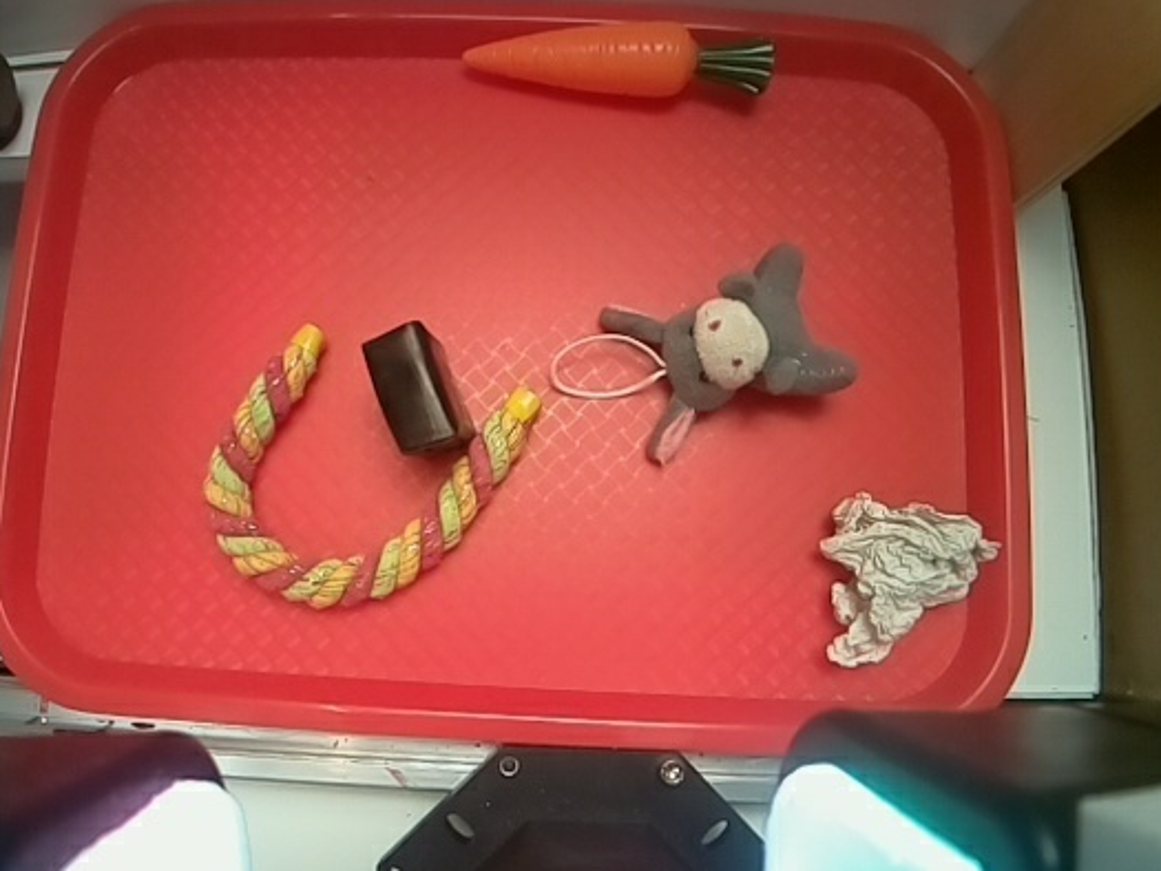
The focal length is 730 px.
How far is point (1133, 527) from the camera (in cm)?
25.7
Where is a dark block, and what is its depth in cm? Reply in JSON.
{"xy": [416, 387], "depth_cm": 25.3}
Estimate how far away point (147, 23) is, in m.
0.293
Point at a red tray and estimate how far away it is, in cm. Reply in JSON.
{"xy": [472, 684], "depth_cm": 27.6}
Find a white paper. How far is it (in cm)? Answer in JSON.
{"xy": [896, 564], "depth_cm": 25.7}
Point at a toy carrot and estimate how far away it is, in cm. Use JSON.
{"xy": [613, 63], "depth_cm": 28.8}
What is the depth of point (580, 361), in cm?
28.7
